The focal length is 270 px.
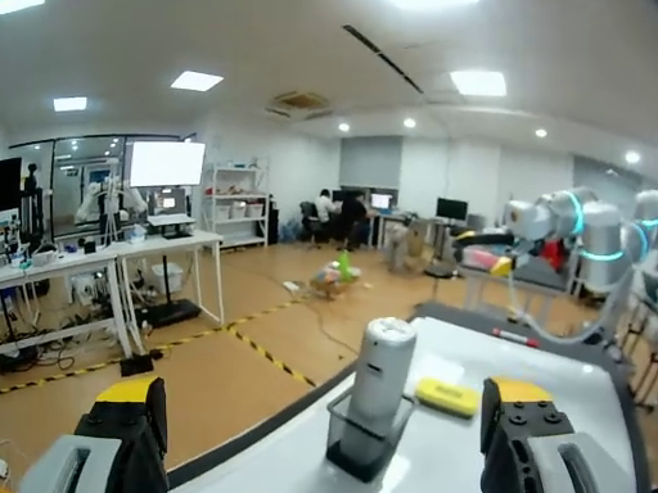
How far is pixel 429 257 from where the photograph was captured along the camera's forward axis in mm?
4475

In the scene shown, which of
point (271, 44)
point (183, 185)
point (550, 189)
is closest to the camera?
point (183, 185)

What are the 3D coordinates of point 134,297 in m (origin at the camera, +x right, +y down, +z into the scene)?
(-1.984, 0.482, 2.225)

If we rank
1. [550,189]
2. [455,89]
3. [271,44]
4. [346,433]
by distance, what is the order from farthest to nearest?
[550,189] → [455,89] → [271,44] → [346,433]

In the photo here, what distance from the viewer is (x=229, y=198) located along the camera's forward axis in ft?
15.265

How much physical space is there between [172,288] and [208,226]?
2123mm

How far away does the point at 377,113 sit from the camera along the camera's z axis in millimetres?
4134

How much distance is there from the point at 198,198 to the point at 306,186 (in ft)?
7.666

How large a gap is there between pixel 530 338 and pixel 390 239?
11.152 ft

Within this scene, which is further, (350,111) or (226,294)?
(350,111)

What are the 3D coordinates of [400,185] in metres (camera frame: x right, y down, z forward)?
(1.466, -1.272, 5.402)

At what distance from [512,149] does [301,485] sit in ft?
18.211

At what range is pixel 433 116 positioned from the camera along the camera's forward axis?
12.490 ft

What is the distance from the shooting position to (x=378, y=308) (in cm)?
268.4

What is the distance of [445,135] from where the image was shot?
471.6 cm

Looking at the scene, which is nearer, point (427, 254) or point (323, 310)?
point (323, 310)

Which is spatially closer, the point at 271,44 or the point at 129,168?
the point at 271,44

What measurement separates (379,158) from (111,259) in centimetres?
525.5

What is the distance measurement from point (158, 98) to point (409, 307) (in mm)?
4643

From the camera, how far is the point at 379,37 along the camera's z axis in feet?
6.545

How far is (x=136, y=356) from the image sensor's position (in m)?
1.413

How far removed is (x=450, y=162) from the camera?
4798 mm

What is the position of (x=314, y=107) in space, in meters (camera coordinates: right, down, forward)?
(-0.250, -2.418, 4.271)
